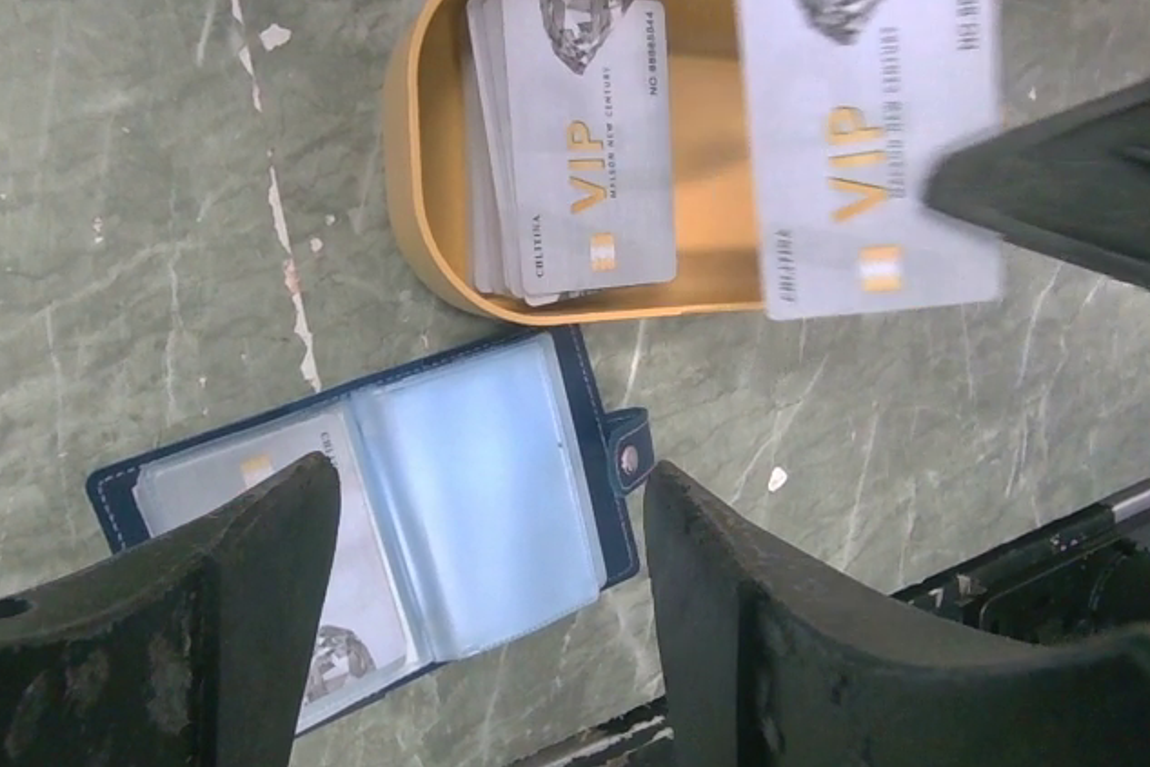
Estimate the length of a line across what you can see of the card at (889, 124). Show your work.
True size ≈ 5.4 cm
Edge pixels: (751, 133), (998, 118)
Size in the image = sqrt((998 - 751)^2 + (133 - 118)^2) = 247 px
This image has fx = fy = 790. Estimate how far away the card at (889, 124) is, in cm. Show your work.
Distance from the camera = focal length * true size / size in the image = 790 * 5.4 / 247 = 17.3 cm
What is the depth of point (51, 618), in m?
0.073
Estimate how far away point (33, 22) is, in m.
0.203
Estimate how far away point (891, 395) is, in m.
0.341
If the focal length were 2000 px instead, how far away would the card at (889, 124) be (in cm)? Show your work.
Distance from the camera = focal length * true size / size in the image = 2000 * 5.4 / 247 = 43.7 cm
